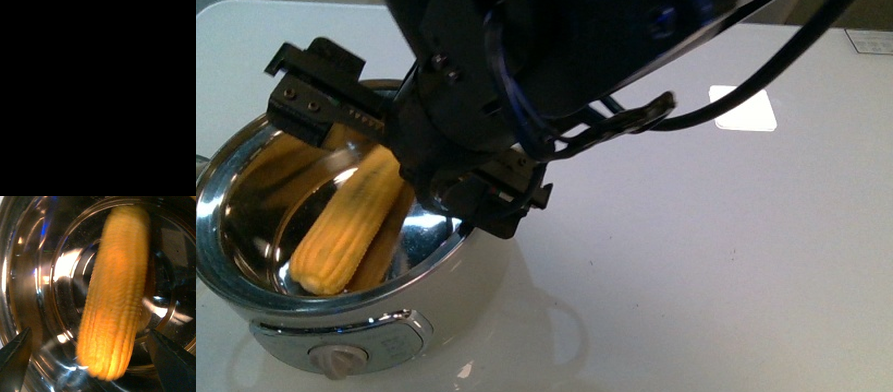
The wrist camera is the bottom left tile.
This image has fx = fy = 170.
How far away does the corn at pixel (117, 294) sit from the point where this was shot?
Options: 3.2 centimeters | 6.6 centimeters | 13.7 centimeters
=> 13.7 centimeters
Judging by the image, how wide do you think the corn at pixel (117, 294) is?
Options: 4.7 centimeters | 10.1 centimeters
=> 4.7 centimeters
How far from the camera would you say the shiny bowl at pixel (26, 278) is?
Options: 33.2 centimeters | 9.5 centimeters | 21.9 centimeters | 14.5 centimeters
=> 21.9 centimeters
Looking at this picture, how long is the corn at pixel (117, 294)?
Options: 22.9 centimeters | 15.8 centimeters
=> 15.8 centimeters
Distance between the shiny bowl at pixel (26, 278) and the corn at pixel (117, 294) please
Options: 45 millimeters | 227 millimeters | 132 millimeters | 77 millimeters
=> 132 millimeters
